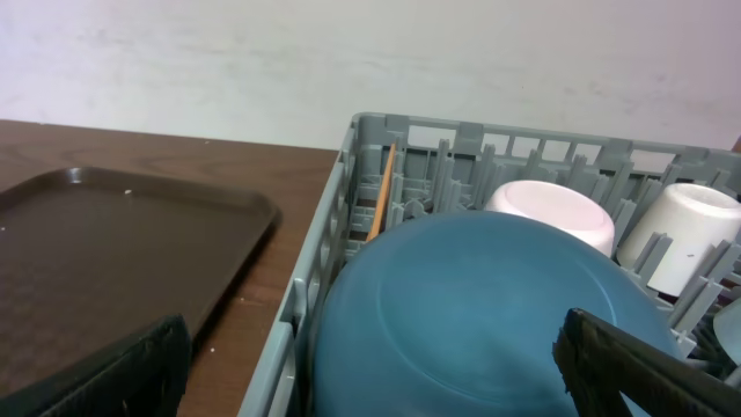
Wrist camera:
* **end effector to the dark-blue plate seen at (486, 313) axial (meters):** 0.07
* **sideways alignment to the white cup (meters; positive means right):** +0.27
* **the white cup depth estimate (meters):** 0.31
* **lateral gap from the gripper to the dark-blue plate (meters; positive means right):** +0.06
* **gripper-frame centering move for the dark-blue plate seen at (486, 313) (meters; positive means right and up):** (+0.06, -0.05)
